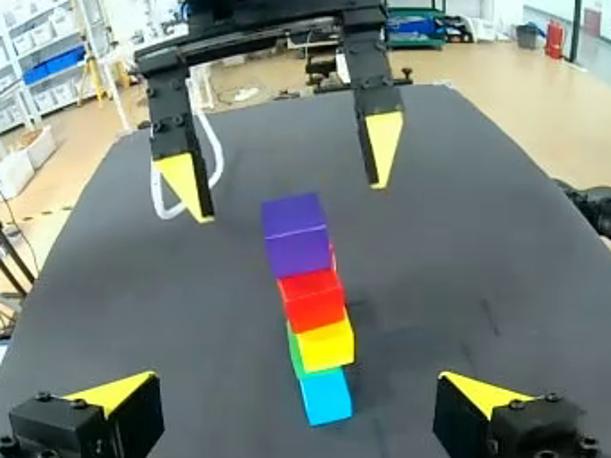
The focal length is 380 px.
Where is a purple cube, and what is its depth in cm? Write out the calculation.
Pixel: (297, 248)
Opposite edges: (289, 198), (302, 272)
Size in pixels = sqrt((302 - 289)**2 + (272 - 198)**2) = 75 px
Real size ~ 3.9 cm
Depth = focal length * real size / size in pixels = 380 * 3.9 / 75 = 19.8 cm
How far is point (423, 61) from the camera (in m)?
3.273
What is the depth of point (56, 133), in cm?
312.3
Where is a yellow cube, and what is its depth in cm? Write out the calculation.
Pixel: (326, 347)
Opposite edges: (300, 353), (353, 335)
Size in pixels = sqrt((353 - 300)**2 + (353 - 335)**2) = 56 px
Real size ~ 3.0 cm
Depth = focal length * real size / size in pixels = 380 * 3.0 / 56 = 20.4 cm
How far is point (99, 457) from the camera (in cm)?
6.2
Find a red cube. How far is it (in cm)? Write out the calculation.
Pixel: (313, 295)
Opposite edges: (284, 307), (343, 291)
Size in pixels = sqrt((343 - 284)**2 + (307 - 291)**2) = 61 px
Real size ~ 3.0 cm
Depth = focal length * real size / size in pixels = 380 * 3.0 / 61 = 18.7 cm
